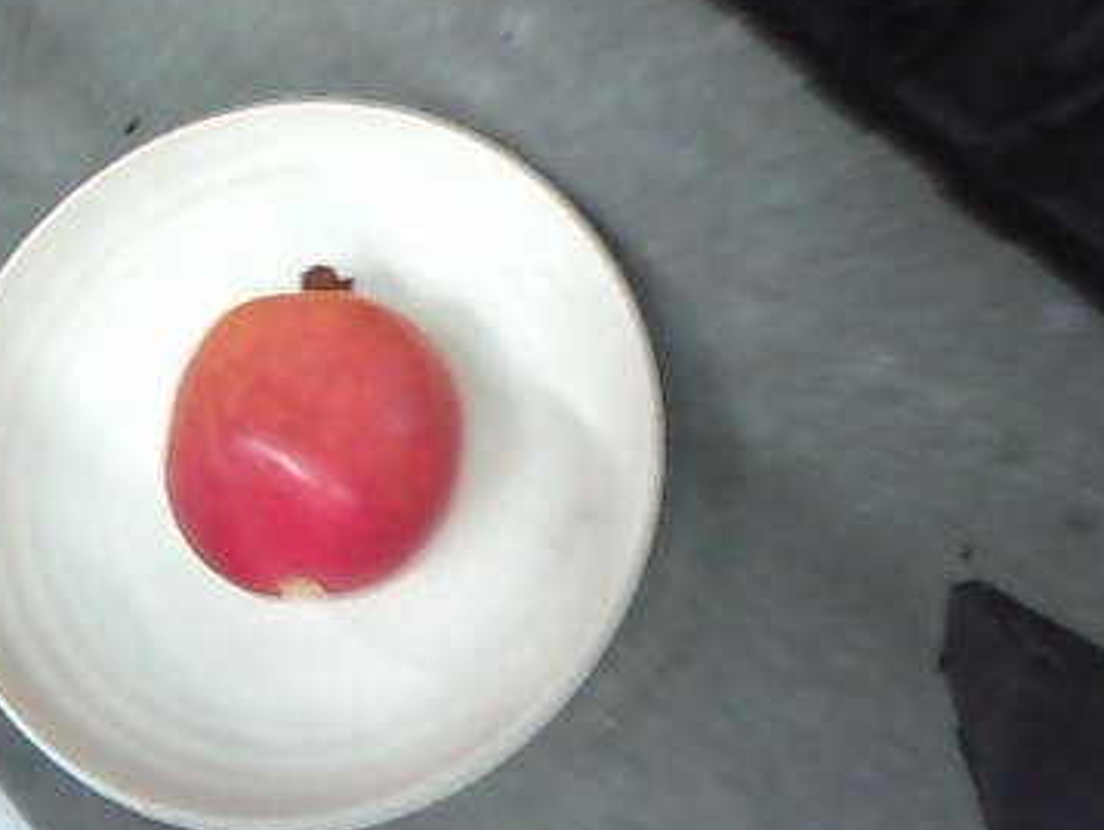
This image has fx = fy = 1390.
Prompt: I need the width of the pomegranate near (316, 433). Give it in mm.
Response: Just about 74 mm.

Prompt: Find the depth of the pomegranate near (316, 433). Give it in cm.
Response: Roughly 32.8 cm.

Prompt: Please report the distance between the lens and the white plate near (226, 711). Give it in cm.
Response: The white plate near (226, 711) sits about 37.8 cm away.

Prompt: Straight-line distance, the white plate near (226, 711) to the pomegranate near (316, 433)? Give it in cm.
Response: Just about 9.8 cm.

